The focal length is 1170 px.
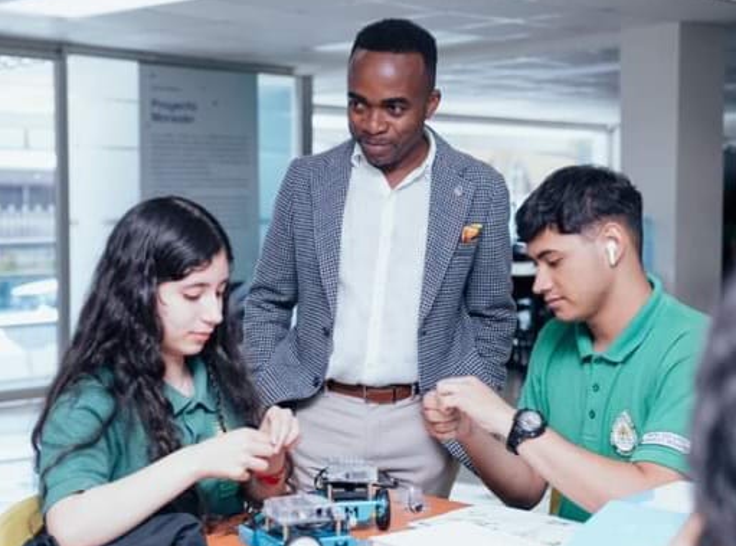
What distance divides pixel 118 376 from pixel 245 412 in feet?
1.06

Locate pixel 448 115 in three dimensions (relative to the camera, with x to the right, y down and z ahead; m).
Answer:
(1.01, -1.97, 14.71)

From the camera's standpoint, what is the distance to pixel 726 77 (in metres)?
10.9

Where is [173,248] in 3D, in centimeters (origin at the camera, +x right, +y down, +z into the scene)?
(-34, -4, 202)

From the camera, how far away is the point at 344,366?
8.25ft

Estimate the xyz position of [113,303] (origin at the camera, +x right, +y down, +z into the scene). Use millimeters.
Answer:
(-440, 52, 2009)

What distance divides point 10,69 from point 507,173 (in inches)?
361

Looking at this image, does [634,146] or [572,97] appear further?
[572,97]

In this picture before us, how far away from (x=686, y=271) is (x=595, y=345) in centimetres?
565

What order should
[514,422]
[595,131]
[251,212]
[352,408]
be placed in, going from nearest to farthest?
[514,422] → [352,408] → [251,212] → [595,131]

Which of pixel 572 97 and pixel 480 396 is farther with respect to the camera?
pixel 572 97

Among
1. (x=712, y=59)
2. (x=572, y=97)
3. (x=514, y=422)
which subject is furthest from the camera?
(x=572, y=97)

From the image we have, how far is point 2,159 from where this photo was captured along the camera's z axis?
835 centimetres

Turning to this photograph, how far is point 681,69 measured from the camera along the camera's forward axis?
7.53m

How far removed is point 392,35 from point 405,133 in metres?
0.22

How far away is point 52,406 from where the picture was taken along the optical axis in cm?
189

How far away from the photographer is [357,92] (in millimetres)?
2523

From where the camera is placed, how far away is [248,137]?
9.32 m

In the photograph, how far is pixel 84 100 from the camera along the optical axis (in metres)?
8.36

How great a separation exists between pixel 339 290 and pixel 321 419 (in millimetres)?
285

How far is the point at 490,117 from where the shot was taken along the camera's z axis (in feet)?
50.1

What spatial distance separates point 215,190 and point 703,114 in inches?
144

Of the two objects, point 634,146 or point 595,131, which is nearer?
point 634,146
